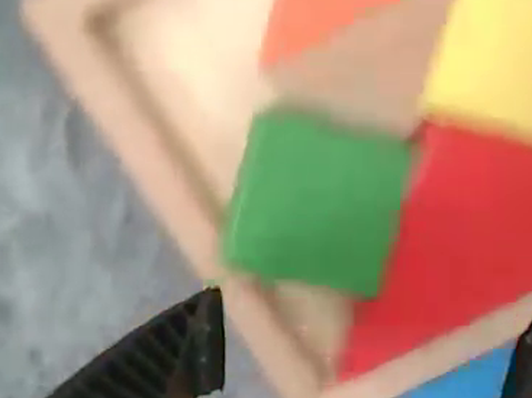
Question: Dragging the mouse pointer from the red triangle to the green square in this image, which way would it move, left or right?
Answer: left

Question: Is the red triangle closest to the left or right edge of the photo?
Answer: right

